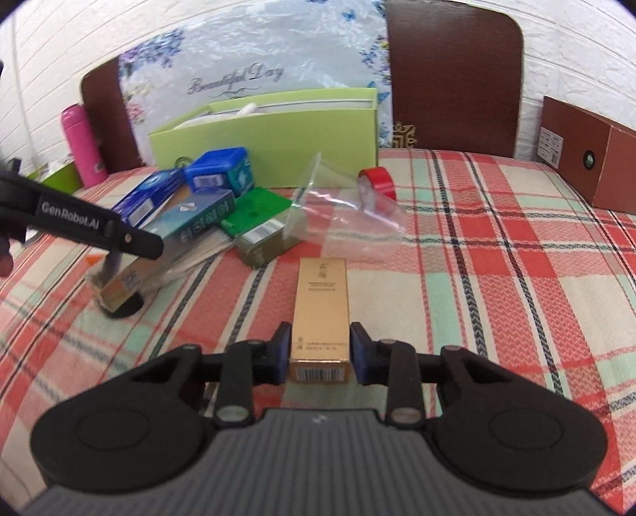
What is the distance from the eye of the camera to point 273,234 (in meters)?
0.227

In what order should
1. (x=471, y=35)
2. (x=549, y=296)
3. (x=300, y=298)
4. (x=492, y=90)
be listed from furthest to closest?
(x=492, y=90), (x=471, y=35), (x=549, y=296), (x=300, y=298)

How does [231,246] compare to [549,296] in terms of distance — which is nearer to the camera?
[549,296]

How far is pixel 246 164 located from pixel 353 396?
0.252 m

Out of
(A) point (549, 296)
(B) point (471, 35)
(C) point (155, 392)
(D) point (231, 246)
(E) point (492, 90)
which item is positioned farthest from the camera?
(E) point (492, 90)

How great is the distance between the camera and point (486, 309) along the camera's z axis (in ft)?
0.581

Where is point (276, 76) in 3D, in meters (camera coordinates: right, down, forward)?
(-0.064, -0.274, 0.386)

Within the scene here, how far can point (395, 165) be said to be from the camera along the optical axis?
13.91 inches

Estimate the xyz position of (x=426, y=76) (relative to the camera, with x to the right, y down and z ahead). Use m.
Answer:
(0.157, -0.262, 0.349)

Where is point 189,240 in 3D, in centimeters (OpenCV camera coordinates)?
(-10.7, -1.3, 22.9)

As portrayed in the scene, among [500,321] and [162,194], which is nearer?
[500,321]

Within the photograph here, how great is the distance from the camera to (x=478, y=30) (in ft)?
0.926

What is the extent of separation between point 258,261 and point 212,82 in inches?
14.30

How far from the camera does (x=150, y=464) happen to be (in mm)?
36

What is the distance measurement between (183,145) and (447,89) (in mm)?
372

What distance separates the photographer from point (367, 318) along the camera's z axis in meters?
0.185

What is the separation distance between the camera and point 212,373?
84mm

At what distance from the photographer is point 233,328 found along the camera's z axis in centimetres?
18.5

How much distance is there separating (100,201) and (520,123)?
2.334 ft

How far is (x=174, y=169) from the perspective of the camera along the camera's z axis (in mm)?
325

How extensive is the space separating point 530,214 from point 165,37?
1.978 feet

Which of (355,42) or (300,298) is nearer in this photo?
(300,298)

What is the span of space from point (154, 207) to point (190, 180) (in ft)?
0.181
